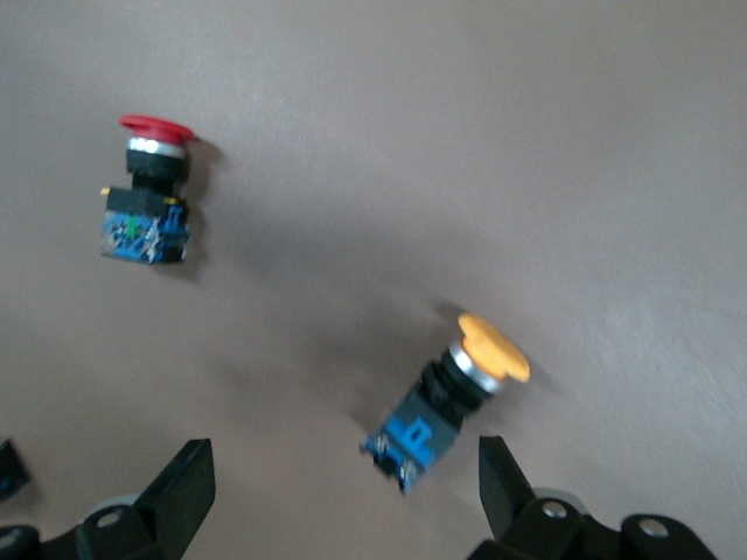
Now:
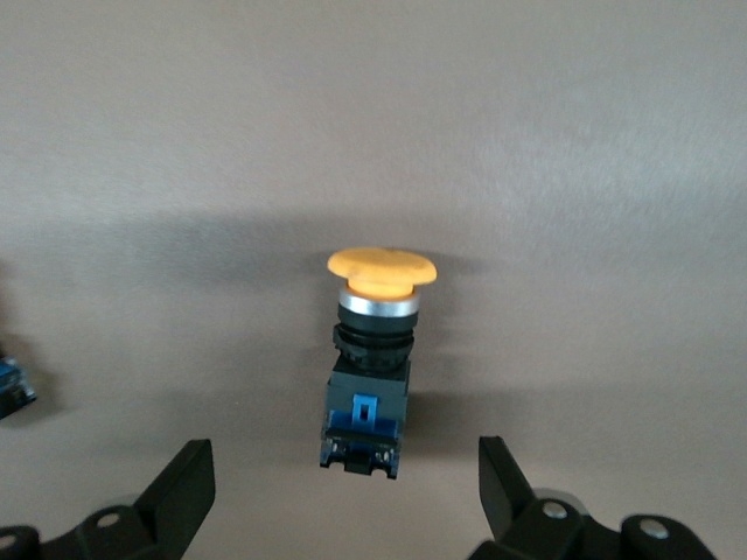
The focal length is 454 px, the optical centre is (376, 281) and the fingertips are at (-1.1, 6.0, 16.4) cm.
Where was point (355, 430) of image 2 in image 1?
[400, 442]
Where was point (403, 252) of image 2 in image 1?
[511, 344]
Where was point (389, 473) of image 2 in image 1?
[401, 489]
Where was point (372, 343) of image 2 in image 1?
[454, 392]
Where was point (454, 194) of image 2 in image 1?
[571, 327]
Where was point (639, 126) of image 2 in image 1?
[736, 370]
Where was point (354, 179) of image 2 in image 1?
[509, 270]
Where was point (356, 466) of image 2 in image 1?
[381, 468]
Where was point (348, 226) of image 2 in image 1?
[483, 299]
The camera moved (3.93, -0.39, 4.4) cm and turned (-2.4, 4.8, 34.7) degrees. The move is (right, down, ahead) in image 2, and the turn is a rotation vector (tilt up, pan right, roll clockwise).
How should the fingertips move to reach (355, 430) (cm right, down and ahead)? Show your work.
In image 1: (400, 442)
Lens distortion: small
With the camera's turn undone = (400, 442) rotated by (2.4, -4.8, -34.7) degrees = (444, 390)
Parallax in x = 444 - 355 = 89 px
Pixels from centre = 444 - 376 = 68 px
Depth = (focal length * move right - pixels from centre * move ahead) / parallax = (454 * 3.93 - 68 * 4.4) / 89 = (1784.22 - 299.2) / 89 = 1485.02 / 89 = 16.7 cm
Right of the camera = (x - centre x) * depth / focal length = (355 - 376) * 16.7 / 454 = -0.8 cm
Down from the camera = (y - centre y) * depth / focal length = (430 - 281) * 16.7 / 454 = 5.5 cm
Offset = (right, down, depth) - fingertips = (-0.8, 5.5, 16.7) - (-1.1, 6.0, 16.4) = (0.3, -0.5, 0.3) cm
Is that point where the fingertips would close? yes
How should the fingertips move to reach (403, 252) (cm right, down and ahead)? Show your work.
In image 1: (511, 344)
Lens distortion: small
With the camera's turn undone = (511, 344) rotated by (2.4, -4.8, -34.7) degrees = (478, 250)
Parallax in x = 478 - 403 = 75 px
Pixels from centre = 478 - 376 = 102 px
Depth = (focal length * move right - pixels from centre * move ahead) / parallax = (454 * 3.93 - 102 * 4.4) / 75 = (1784.22 - 448.8) / 75 = 1335.42 / 75 = 17.8 cm
Right of the camera = (x - centre x) * depth / focal length = (403 - 376) * 17.8 / 454 = 1.1 cm
Down from the camera = (y - centre y) * depth / focal length = (252 - 281) * 17.8 / 454 = -1.1 cm
Offset = (right, down, depth) - fingertips = (1.1, -1.1, 17.8) - (-1.1, 6.0, 16.4) = (2.2, -7.1, 1.4) cm
Is that point where the fingertips would close? no
